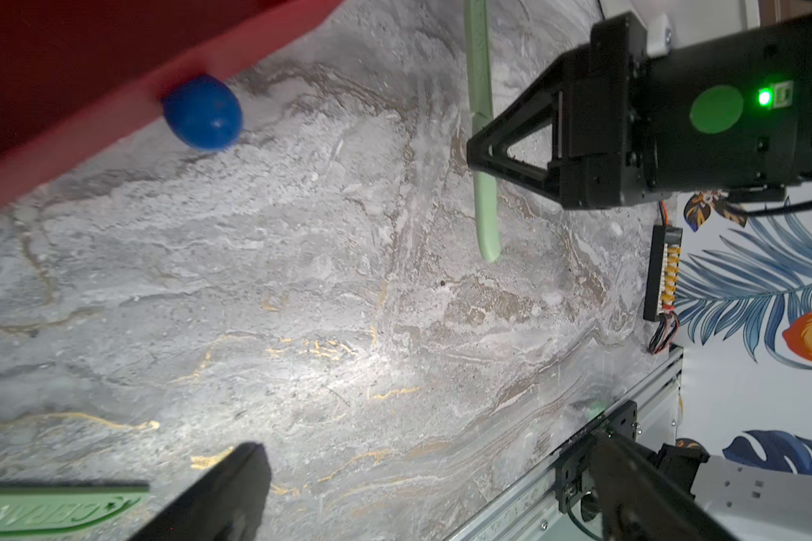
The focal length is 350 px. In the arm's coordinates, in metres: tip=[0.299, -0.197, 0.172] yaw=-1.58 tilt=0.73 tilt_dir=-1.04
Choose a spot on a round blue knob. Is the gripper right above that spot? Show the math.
Round blue knob: at (201, 109)
Going straight down, the gripper lands at: (277, 326)
Gap right in the image ≈ -0.037 m
Gap up in the image ≈ 0.105 m
Image right, in the arm's axes = (cos(yaw), sin(yaw)) = (cos(-1.58), sin(-1.58)) = (-0.009, -1.000)
Image up, in the arm's axes = (-sin(yaw), cos(yaw)) = (1.000, -0.009)
Move = gap right × image right + gap up × image up = -0.037 × (-0.009, -1.000) + 0.105 × (1.000, -0.009) = (0.105, 0.036) m
New position = tip + move = (0.299, -0.197) + (0.105, 0.036) = (0.404, -0.161) m
Distance to move = √(0.105² + 0.036²) = 0.111 m
Lined up (within 0.02 m)? 0.111 ≥ 0.02, so no
